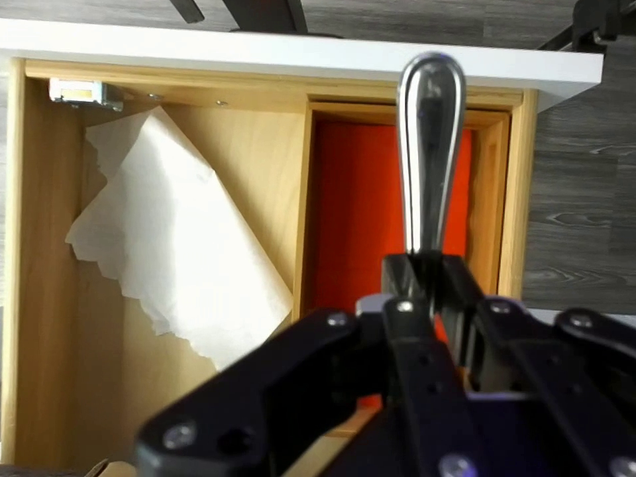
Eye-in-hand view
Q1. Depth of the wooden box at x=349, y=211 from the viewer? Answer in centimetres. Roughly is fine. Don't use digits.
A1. Forty-two centimetres

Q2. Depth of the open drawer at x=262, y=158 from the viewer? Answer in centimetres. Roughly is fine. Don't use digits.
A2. Forty-three centimetres

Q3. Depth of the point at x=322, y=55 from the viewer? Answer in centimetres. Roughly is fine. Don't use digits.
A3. Thirty-two centimetres

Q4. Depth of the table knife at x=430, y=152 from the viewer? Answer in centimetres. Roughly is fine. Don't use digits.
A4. Sixteen centimetres

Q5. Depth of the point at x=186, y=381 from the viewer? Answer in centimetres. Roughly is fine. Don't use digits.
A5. Forty-five centimetres

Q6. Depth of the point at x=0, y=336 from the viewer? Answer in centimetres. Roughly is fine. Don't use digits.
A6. Seventy-three centimetres

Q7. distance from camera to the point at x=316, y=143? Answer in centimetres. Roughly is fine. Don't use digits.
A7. Forty-two centimetres

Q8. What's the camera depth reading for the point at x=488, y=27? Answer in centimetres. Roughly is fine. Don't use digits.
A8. One hundred eleven centimetres

